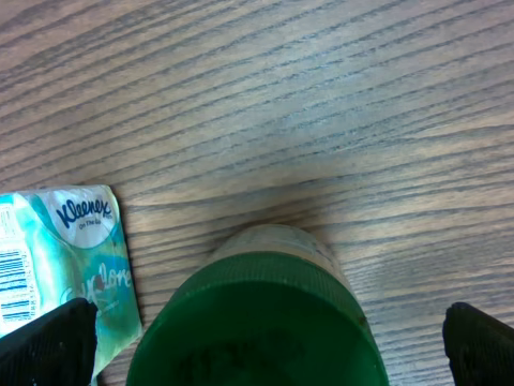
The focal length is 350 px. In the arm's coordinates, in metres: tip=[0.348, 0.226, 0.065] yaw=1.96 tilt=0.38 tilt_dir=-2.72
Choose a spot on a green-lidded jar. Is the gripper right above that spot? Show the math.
Green-lidded jar: at (258, 325)
Where the gripper would land: (277, 319)
Gap right in the image ≈ -0.004 m
Gap up in the image ≈ 0.005 m
Image right, in the arm's axes = (cos(yaw), sin(yaw)) = (cos(1.96), sin(1.96)) = (-0.379, 0.925)
Image up, in the arm's axes = (-sin(yaw), cos(yaw)) = (-0.925, -0.379)
Move = gap right * image right + gap up * image up = -0.004 * (-0.379, 0.925) + 0.005 * (-0.925, -0.379) = (-0.003, -0.006) m
New position = tip + move = (0.348, 0.226) + (-0.003, -0.006) = (0.345, 0.220) m
Distance to move = sqrt((-0.003)^2 + (-0.006)^2) = 0.007 m
Lined up (within 0.02 m)? 0.007 < 0.02, so yes
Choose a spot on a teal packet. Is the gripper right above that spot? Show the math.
Teal packet: at (49, 234)
Where the gripper would land: (277, 319)
Gap right in the image ≈ -0.083 m
Gap up in the image ≈ 0.017 m
Image right, in the arm's axes = (cos(yaw), sin(yaw)) = (cos(1.96), sin(1.96)) = (-0.379, 0.925)
Image up, in the arm's axes = (-sin(yaw), cos(yaw)) = (-0.925, -0.379)
Move = gap right * image right + gap up * image up = -0.083 * (-0.379, 0.925) + 0.017 * (-0.925, -0.379) = (0.016, -0.083) m
New position = tip + move = (0.348, 0.226) + (0.016, -0.083) = (0.364, 0.143) m
Distance to move = sqrt(0.016^2 + (-0.083)^2) = 0.085 m
Lined up (within 0.02 m)? 0.085 >= 0.02, so no
